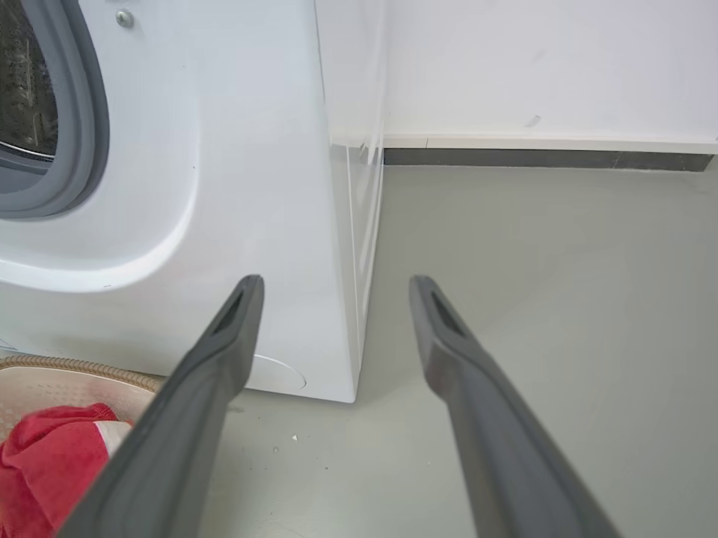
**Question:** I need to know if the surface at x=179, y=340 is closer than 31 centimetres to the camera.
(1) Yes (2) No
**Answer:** 2

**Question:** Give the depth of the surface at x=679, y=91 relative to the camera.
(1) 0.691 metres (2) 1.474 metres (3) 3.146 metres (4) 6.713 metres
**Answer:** 1

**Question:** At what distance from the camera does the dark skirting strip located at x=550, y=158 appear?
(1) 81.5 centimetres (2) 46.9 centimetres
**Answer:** 1

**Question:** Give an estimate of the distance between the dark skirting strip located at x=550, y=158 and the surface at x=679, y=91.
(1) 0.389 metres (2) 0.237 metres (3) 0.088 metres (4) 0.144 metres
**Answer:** 2

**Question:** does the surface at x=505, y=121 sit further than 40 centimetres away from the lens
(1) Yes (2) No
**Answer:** 1

